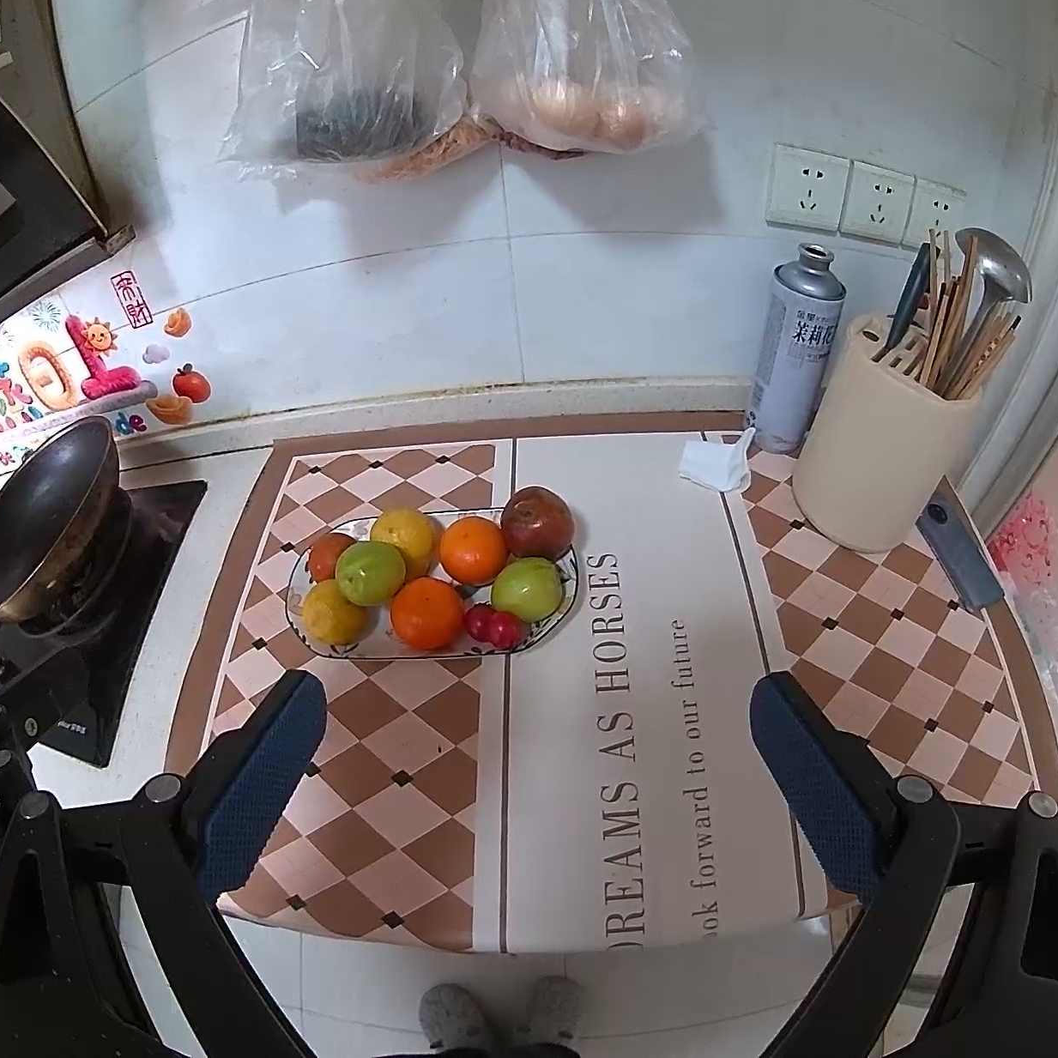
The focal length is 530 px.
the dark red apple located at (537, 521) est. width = 6 centimetres
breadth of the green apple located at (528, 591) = 6 centimetres
